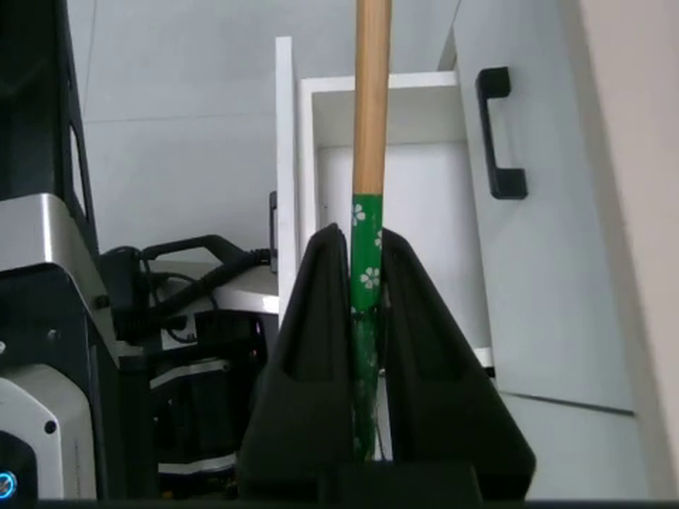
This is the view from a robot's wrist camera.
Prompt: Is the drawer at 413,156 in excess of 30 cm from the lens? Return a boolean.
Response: true

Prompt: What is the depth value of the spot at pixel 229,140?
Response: 112.0 cm

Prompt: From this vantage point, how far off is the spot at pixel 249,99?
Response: 113.9 cm

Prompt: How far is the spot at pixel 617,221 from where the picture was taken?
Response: 18.7 cm

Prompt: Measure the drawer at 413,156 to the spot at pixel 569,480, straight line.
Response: 45.5 cm

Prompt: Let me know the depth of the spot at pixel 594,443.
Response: 23.5 cm

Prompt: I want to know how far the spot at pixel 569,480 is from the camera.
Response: 26.3 cm

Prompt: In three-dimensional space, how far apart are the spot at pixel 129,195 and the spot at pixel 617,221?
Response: 112.8 cm

